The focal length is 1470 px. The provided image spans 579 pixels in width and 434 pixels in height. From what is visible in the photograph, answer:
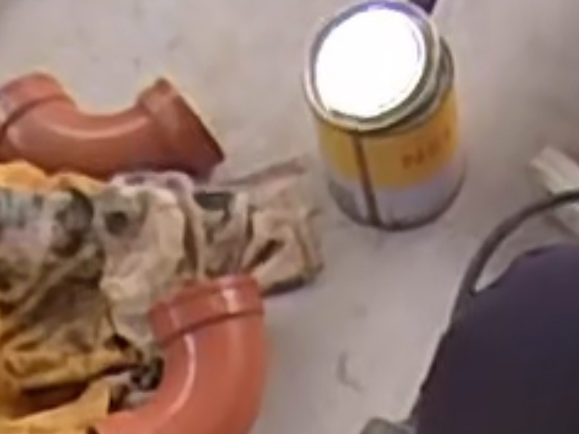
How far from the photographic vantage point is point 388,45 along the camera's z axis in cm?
78.8

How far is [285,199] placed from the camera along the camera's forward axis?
86.8cm

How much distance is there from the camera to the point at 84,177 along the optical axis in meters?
0.854

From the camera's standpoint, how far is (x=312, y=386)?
823 millimetres

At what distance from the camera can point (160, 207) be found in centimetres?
84.4

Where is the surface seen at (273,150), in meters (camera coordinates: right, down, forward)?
(-0.009, -0.040, 0.897)

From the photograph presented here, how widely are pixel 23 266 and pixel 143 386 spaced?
9.4 centimetres

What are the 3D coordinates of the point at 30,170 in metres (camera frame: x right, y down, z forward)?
(-0.141, -0.026, 0.833)

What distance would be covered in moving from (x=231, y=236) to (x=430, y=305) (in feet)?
0.399

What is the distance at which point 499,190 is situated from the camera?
0.850 meters

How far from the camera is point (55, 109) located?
34.80 inches

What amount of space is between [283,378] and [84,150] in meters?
0.180

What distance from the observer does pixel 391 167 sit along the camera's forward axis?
80.3cm

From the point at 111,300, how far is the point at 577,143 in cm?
28.1

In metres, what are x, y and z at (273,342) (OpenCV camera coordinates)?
(-0.009, 0.070, 0.836)

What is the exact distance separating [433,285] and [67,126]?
0.233 metres

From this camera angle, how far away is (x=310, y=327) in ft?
2.754
